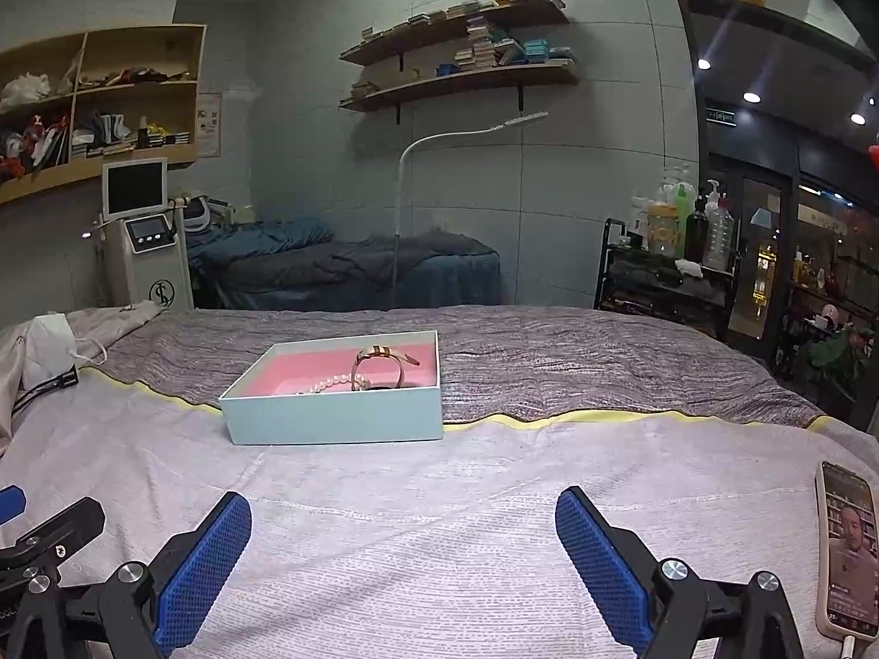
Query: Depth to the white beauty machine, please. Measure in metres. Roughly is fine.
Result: 1.30m.
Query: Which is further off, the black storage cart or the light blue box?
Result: The black storage cart.
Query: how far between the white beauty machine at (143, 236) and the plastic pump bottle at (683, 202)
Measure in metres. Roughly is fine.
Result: 1.97m.
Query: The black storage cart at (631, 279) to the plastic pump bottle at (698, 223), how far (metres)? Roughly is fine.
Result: 0.25m.
